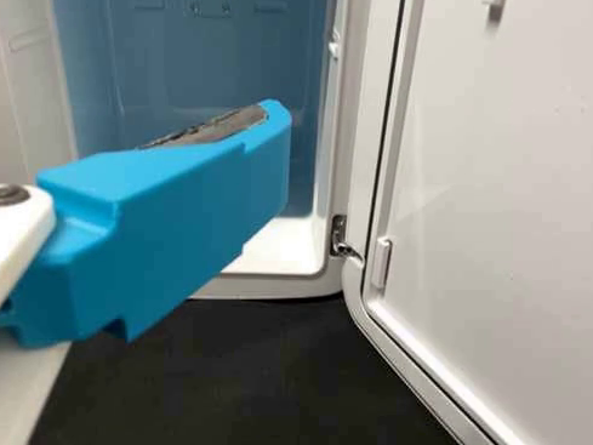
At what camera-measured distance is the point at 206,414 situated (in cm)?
31.5

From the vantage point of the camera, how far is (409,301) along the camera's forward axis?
0.331 metres

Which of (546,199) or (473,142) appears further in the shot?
(473,142)

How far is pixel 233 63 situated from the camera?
52.2cm

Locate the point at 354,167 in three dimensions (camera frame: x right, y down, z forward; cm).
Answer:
(3.8, -3.6, 35.2)

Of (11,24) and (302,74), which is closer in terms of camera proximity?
(11,24)

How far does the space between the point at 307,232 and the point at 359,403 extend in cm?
16.3

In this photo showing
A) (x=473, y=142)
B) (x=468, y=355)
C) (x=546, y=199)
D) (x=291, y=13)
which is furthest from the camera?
(x=291, y=13)

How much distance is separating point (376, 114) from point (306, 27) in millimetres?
231

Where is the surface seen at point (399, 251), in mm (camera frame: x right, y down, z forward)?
(63, 18, 331)

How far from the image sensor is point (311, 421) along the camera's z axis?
314 mm

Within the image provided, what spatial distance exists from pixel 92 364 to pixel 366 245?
0.200 meters

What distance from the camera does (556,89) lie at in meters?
0.219

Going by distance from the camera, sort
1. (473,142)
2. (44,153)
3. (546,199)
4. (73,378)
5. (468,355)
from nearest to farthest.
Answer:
(546,199)
(473,142)
(468,355)
(73,378)
(44,153)

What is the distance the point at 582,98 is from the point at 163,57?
40.4 centimetres

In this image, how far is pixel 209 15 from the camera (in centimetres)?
50.0

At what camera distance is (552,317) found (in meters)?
0.241

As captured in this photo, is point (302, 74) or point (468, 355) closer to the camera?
point (468, 355)

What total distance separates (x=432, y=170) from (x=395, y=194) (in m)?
0.037

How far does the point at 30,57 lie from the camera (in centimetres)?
34.9

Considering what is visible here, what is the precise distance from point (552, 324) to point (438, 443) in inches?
4.20

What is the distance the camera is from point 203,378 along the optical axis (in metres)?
0.338

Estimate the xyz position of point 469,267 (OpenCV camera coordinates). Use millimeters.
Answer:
(88, 23, 280)
